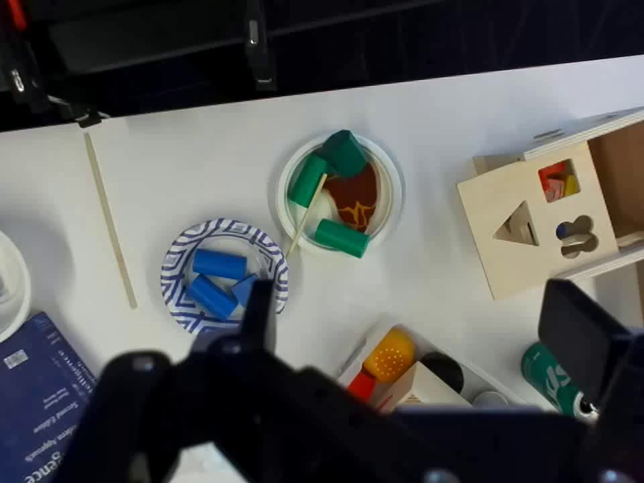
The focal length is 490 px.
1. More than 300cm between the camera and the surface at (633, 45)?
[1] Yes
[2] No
[2] No
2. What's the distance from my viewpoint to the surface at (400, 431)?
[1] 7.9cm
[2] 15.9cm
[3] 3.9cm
[1] 7.9cm
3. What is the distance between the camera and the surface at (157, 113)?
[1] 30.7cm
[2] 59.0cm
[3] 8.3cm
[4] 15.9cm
[2] 59.0cm
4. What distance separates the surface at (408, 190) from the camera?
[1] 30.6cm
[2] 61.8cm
[2] 61.8cm
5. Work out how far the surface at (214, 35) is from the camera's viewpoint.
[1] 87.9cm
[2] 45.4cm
[2] 45.4cm
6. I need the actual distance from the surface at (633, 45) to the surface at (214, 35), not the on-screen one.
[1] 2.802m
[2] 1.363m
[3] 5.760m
[2] 1.363m
